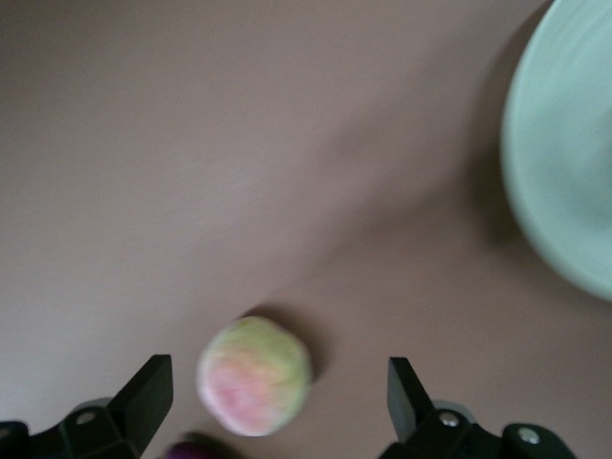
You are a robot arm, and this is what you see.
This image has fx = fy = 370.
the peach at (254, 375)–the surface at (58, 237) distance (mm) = 205
